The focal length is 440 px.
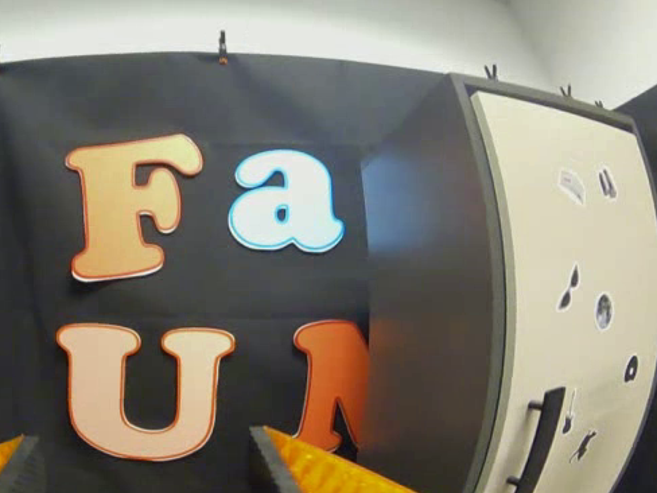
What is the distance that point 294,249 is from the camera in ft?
2.833

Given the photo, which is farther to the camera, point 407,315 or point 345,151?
point 345,151

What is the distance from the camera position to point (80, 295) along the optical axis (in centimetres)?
71.2

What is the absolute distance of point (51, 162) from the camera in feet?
2.426

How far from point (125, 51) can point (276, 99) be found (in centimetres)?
40.2

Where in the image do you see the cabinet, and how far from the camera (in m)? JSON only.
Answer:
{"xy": [418, 292], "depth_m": 0.585}

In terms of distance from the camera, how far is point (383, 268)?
0.699 meters

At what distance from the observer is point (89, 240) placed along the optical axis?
73.8 centimetres

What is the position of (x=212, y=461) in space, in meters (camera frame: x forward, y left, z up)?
(0.733, 0.186, -0.479)

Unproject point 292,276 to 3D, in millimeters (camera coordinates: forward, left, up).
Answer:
(846, 69, -67)

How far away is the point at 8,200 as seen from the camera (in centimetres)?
70.2

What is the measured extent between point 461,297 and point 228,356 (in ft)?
1.570

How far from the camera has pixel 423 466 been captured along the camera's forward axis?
0.493 metres

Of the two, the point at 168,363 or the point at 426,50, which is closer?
the point at 168,363

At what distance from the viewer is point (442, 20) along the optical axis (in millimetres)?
1935

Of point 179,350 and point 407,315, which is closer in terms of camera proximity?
point 407,315

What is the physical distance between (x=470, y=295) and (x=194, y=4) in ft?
5.315

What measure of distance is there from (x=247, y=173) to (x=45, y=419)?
0.719 metres
